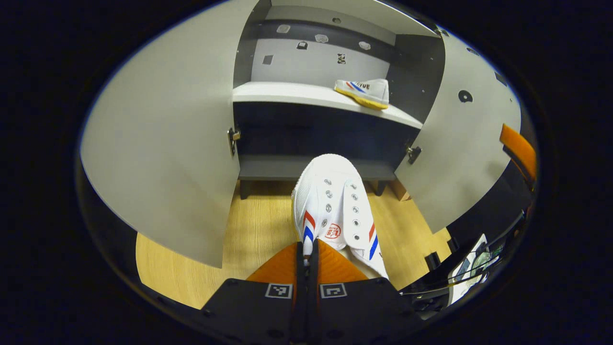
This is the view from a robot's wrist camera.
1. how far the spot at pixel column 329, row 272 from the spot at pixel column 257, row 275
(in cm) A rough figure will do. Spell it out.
four centimetres
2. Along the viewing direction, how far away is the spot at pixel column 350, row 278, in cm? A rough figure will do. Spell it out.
six centimetres
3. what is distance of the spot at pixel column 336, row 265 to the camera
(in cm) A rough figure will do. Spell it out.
eight centimetres
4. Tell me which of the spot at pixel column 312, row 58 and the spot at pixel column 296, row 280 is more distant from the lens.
the spot at pixel column 312, row 58
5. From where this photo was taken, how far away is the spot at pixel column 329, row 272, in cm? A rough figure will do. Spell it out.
seven centimetres
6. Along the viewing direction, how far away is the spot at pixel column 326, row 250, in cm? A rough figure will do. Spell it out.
ten centimetres
